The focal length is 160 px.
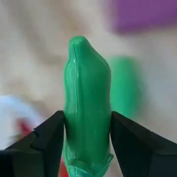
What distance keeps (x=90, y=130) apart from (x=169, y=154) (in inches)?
1.81

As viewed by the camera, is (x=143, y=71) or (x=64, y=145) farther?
(x=143, y=71)

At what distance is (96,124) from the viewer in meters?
0.09

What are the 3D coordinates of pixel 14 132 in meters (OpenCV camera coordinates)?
(-0.134, 0.079, 0.276)

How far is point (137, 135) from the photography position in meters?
0.07

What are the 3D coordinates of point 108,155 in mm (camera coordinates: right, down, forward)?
(13, 42, 101)

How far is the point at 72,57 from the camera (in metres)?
0.09

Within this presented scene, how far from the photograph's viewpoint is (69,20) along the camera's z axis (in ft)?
0.82

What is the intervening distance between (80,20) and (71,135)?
20.0cm

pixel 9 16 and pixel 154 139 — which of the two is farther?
pixel 9 16

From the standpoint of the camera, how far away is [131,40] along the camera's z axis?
8.76 inches

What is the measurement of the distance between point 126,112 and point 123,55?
0.08 meters

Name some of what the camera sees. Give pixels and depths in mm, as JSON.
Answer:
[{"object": "green pod", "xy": [86, 99], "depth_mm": 91}]

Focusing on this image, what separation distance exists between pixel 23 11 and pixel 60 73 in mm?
141

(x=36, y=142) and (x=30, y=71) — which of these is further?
(x=30, y=71)

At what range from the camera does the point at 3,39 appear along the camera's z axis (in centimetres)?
28.9

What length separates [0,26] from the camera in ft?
0.96

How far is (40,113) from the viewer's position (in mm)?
261
